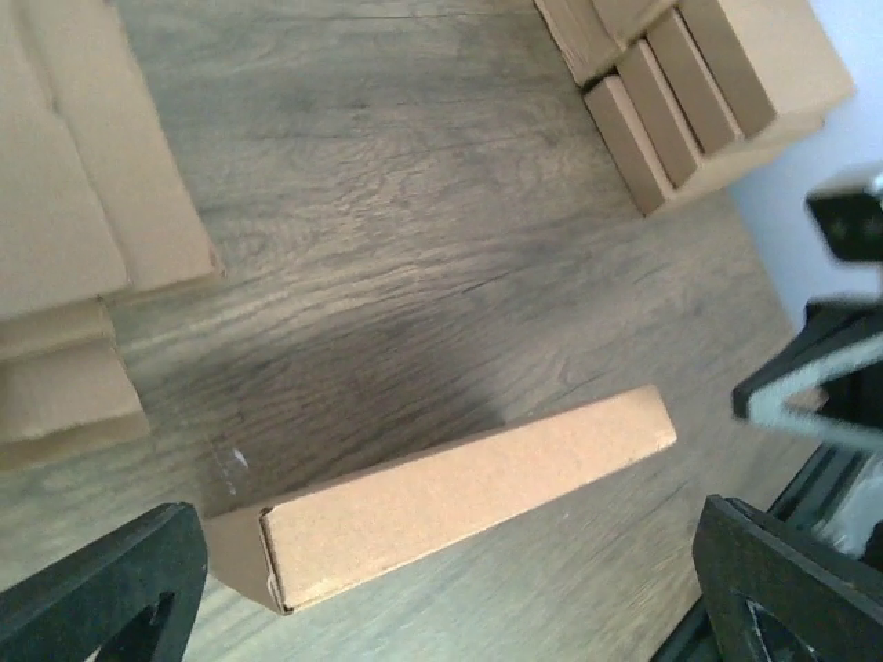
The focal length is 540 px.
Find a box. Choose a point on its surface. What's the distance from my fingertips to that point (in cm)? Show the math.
Where the fingertips would meet: at (450, 532), depth: about 9.5 cm
Box: at (293, 550), depth: about 16.4 cm
Ahead = object depth - fingertip depth = 16.4 - 9.5 = 6.9 cm
Right of the fingertips: about -4.7 cm
Down from the fingertips: about 3.1 cm
Total distance = sqrt(ahead^2 + right^2 + down^2) = sqrt(6.9^2 + (-4.7)^2 + 3.1^2) = 8.9 cm
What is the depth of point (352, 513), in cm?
17.6
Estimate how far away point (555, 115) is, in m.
0.510
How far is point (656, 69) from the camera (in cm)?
49.9
